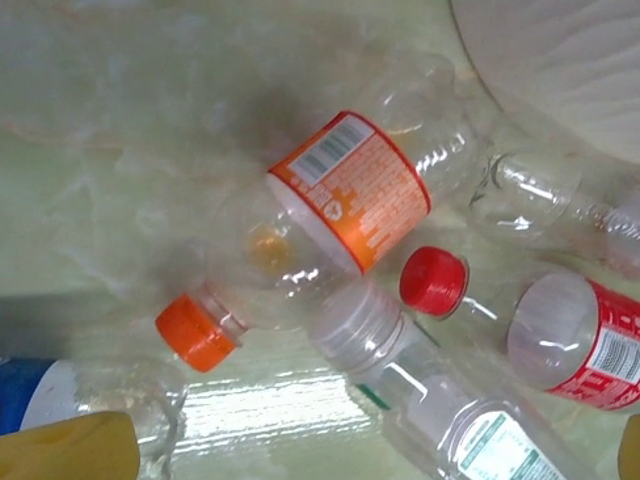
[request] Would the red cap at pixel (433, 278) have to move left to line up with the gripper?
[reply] yep
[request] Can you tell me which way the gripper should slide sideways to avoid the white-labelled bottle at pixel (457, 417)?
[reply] left
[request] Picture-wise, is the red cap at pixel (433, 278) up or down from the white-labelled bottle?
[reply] up
